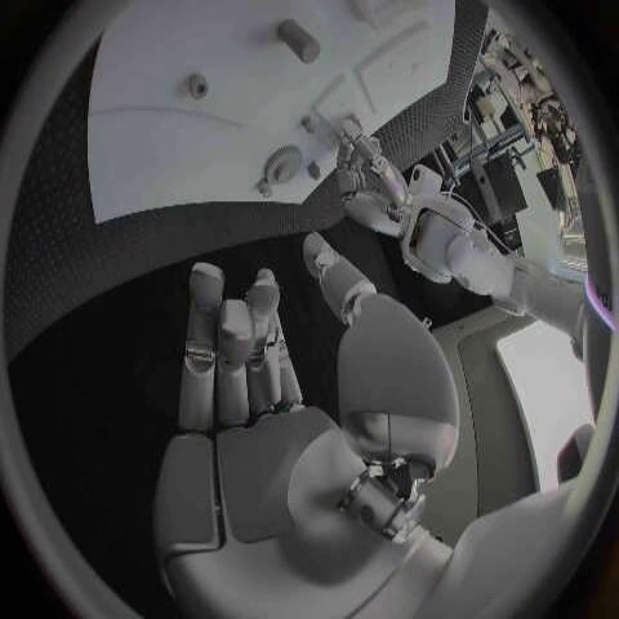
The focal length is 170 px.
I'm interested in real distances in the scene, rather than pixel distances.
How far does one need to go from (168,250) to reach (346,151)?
12.36 inches

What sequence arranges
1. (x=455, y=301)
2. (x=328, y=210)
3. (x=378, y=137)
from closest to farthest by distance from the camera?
(x=378, y=137) → (x=328, y=210) → (x=455, y=301)

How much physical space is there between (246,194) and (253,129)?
10.7 cm

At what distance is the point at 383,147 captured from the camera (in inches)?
12.46

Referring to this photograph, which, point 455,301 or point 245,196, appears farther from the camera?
point 455,301

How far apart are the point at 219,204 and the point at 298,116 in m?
0.156

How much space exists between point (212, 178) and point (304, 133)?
13.4 centimetres

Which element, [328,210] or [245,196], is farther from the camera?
[328,210]

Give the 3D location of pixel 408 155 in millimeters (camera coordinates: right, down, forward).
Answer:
(333, -393, 414)

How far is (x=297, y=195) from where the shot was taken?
1.149ft

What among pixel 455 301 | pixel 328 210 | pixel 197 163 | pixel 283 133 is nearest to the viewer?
pixel 197 163

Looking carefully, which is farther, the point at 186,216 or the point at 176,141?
the point at 186,216

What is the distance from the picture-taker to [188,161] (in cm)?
13.3

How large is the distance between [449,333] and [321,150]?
2.838 m

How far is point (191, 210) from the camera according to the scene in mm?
202

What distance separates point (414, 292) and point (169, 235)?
288.2 centimetres

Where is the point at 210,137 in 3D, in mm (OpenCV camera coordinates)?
(-94, -137, 126)

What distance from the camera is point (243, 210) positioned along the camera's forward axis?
0.290 meters

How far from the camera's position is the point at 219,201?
23.0 cm

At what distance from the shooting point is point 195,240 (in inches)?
10.51

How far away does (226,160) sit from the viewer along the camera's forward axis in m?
0.166

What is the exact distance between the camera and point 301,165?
236 mm

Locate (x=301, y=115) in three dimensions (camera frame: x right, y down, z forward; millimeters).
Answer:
(-4, -189, 162)
